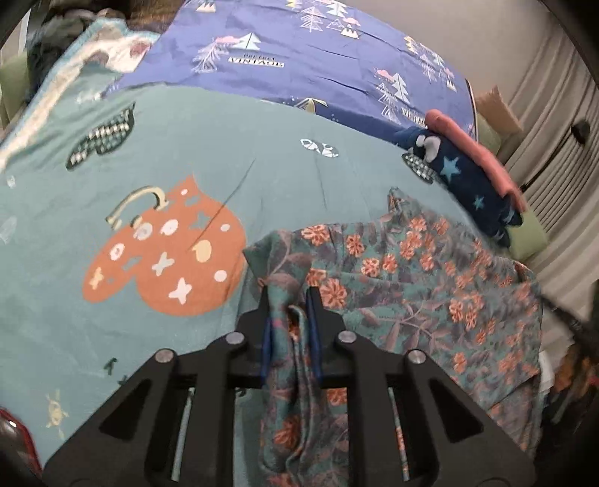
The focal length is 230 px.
Q1. Let me know the depth of the teal printed cotton sheet seen at (262, 180). Tell me briefly.
A1. It's 209 millimetres away.

Q2. Depth check: is the spot at (394, 304) in front of the folded pink cloth seen at (476, 150) from the camera's point of view? Write 1 for yes and 0 for no.
A2. 1

Q3. Does the spot at (277, 410) lie farther from the camera than the teal floral fabric garment seen at (431, 285)? Write 1 for yes and 0 for no.
A3. 0

Q4. Say whether the folded navy star-print fleece seen at (464, 180) is located less than 760 millimetres from the camera that shot this. Write 1 for yes and 0 for no.
A4. 1

Q5. farther from camera: the teal orange-flowered cloth garment seen at (412, 277) or the blue tree-patterned sheet seen at (318, 56)? Tell me briefly.
A5. The blue tree-patterned sheet, it's more distant.

Q6. I'm wondering how far the folded pink cloth seen at (476, 150) is from the folded navy star-print fleece seen at (464, 180). Tell me briefly.
A6. Straight line: 65 millimetres.

